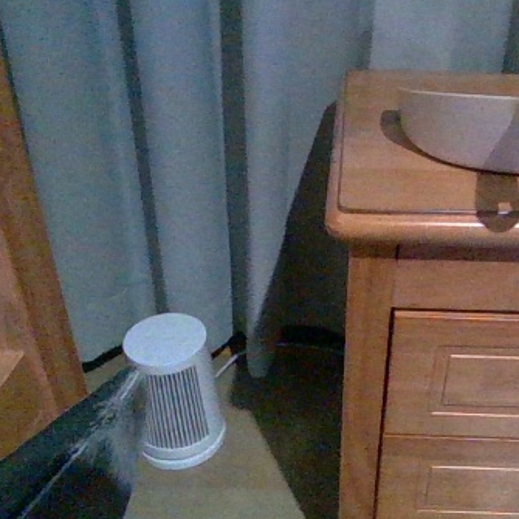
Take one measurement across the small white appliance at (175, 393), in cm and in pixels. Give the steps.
Actual size ≈ 21.7 cm
Edges: (160, 315), (189, 467)
Apparent size = √((189 − 160)² + (467 − 315)²) = 155 px
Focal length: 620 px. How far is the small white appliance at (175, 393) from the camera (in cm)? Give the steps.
Distance from the camera = focal length × actual size ÷ apparent size = 620 × 21.7 ÷ 155 = 86.8 cm
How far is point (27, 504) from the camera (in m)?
0.07
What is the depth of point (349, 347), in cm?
53.8
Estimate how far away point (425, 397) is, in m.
0.57
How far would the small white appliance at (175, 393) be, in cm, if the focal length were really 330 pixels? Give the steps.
Distance from the camera = focal length × actual size ÷ apparent size = 330 × 21.7 ÷ 155 = 46.2 cm
